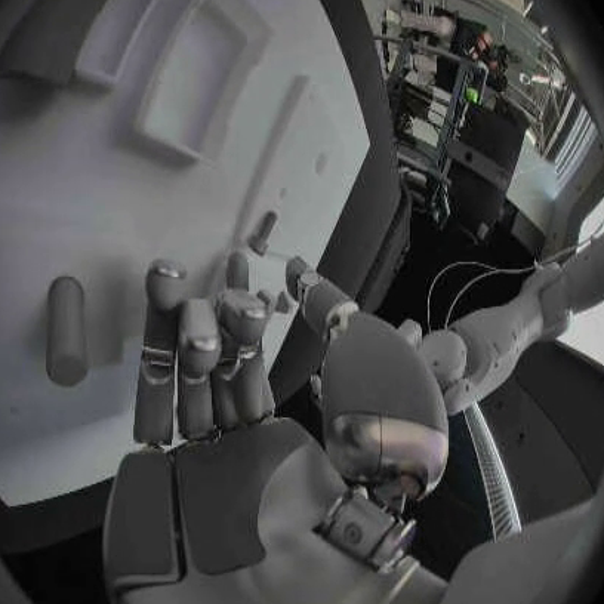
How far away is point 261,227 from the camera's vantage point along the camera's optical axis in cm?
14.6

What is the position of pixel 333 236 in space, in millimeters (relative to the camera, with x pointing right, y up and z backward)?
(46, 75, -275)

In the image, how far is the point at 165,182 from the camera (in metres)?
0.08

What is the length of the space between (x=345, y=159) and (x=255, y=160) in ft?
0.42

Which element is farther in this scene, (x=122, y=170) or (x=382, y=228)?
(x=382, y=228)

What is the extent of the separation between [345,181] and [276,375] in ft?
0.93

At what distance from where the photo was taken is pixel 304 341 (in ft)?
1.31

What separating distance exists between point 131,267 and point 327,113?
176 mm

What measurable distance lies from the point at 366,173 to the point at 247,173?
0.22m

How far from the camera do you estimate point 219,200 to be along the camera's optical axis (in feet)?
0.37

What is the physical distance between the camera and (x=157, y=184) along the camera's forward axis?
0.08 m

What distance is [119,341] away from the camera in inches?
3.52

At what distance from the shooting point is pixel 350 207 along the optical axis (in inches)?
10.91

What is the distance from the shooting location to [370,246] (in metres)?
0.48

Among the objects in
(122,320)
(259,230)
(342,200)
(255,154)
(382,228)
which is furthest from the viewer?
(382,228)

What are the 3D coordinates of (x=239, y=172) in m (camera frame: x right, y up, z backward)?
(-0.039, 0.068, -0.114)

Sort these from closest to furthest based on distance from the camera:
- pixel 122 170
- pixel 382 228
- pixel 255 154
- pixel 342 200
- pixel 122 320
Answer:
pixel 122 170 → pixel 122 320 → pixel 255 154 → pixel 342 200 → pixel 382 228

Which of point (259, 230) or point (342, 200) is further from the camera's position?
point (342, 200)

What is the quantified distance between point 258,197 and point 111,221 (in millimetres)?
94

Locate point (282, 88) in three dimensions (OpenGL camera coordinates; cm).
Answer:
(-1.0, 11.6, -10.4)

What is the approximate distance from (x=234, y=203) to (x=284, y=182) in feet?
0.14

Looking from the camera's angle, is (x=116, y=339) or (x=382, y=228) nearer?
(x=116, y=339)

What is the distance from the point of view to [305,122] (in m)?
0.13
